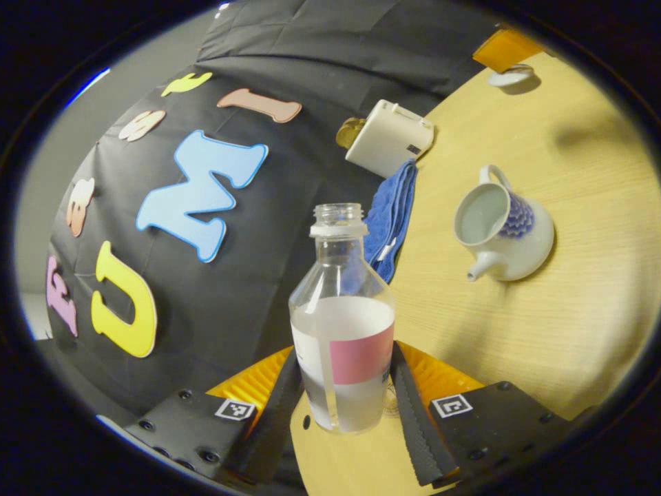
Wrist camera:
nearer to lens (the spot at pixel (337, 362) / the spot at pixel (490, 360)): The spot at pixel (337, 362)
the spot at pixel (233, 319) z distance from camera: 0.531 m
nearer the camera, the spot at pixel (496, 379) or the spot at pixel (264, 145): The spot at pixel (496, 379)
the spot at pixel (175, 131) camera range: 0.547 m
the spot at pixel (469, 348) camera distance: 0.168 m
